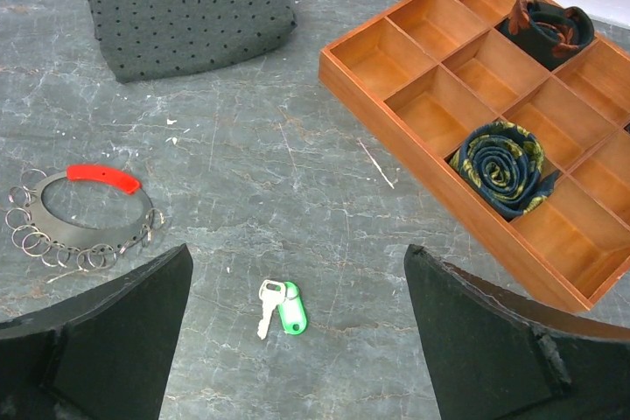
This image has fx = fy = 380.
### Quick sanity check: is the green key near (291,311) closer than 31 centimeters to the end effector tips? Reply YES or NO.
YES.

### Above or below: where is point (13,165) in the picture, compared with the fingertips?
Above.

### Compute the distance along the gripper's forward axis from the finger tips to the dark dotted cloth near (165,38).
35.2 centimeters.

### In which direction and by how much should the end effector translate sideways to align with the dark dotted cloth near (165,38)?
Left 15.8 centimeters.

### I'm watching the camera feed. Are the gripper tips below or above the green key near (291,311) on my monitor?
Above.

